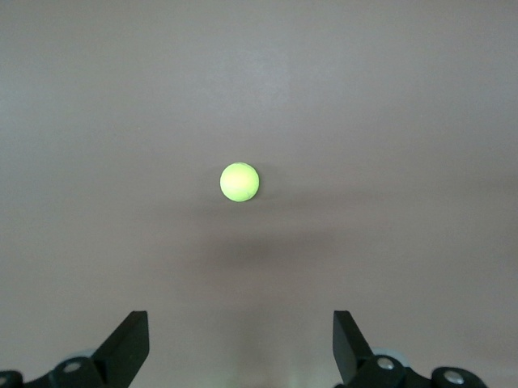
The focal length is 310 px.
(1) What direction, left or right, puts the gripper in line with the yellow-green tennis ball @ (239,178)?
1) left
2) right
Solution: 1) left
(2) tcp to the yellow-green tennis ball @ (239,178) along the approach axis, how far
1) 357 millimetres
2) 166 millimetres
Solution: 1) 357 millimetres
